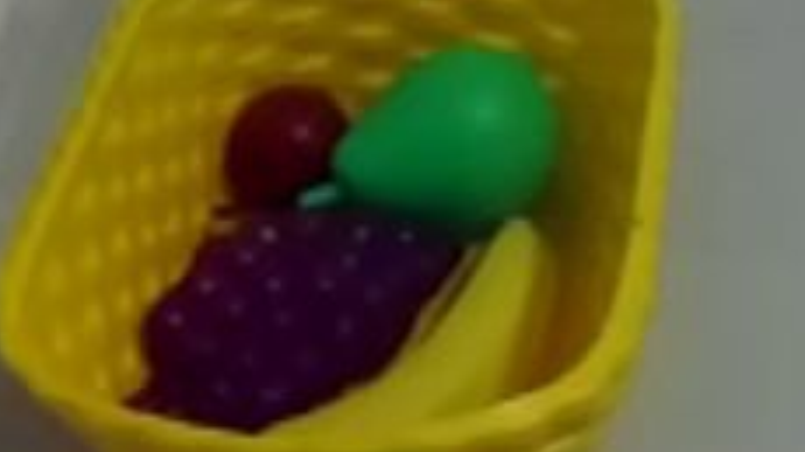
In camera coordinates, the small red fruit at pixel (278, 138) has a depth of 477 millimetres.
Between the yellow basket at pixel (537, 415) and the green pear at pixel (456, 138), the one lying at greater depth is the green pear.
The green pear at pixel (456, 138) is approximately 68 millimetres in width.
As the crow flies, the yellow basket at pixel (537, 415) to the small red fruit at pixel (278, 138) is 186 millimetres.
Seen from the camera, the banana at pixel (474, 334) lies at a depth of 420 millimetres.
